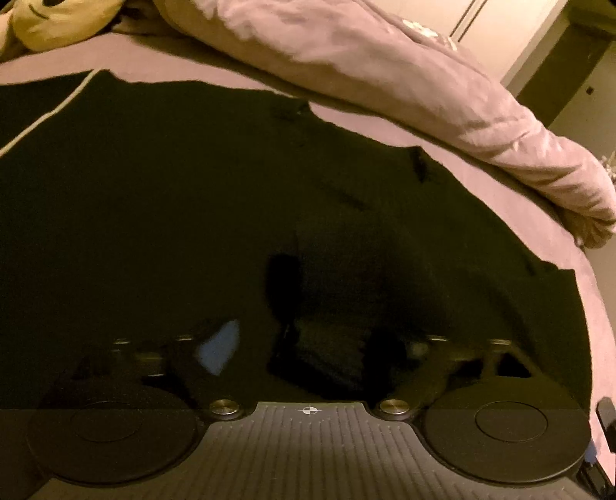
**Question:** From where this photo was taken, how far away is the rolled duvet at pixel [385, 73]? Reply in plain English.
**Answer:** Around 30.9 centimetres.

**Question:** distance from the spot at [442, 178] to the black knit sweater at pixel [162, 215]? Reply in plain English.
**Answer:** It's about 28.0 centimetres.

**Question:** What is the depth value of the black knit sweater at pixel [162, 215]? Reply in plain English.
**Answer:** Close to 16.3 centimetres.

**Question:** Would you say the spot at [472, 216] is behind the spot at [532, 101], depth-wise, from the camera's view?
**Answer:** No

